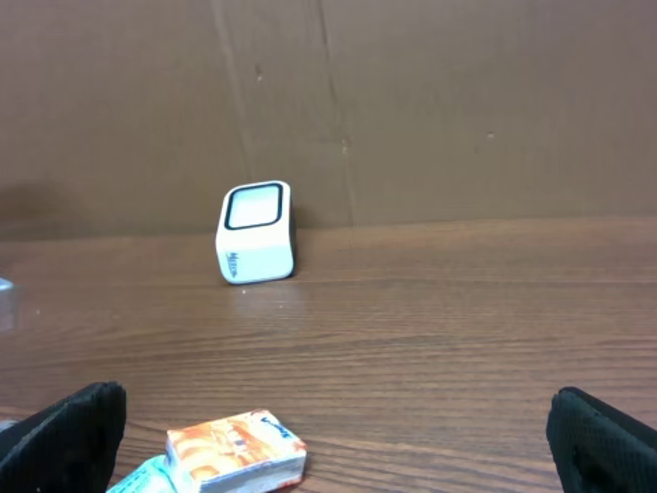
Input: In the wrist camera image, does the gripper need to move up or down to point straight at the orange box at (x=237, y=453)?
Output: Down.
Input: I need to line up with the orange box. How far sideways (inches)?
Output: Left 2.4 inches.
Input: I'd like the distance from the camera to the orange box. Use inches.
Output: 10.4 inches.
